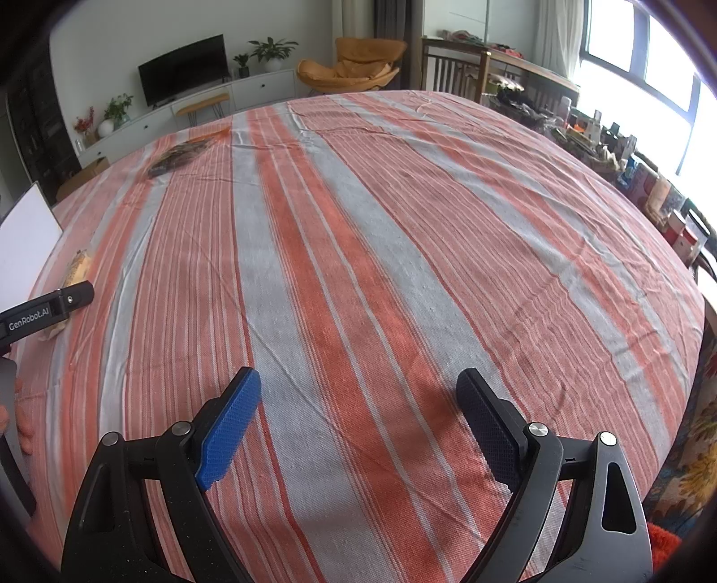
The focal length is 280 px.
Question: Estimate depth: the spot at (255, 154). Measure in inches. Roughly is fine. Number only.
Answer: 11

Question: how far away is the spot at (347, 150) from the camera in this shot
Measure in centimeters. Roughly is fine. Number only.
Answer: 26

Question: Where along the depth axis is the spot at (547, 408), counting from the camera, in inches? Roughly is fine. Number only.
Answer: 4

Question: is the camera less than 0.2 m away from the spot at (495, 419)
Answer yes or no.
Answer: yes

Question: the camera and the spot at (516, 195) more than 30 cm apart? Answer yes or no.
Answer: no

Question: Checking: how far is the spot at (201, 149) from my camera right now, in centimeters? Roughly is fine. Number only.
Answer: 29

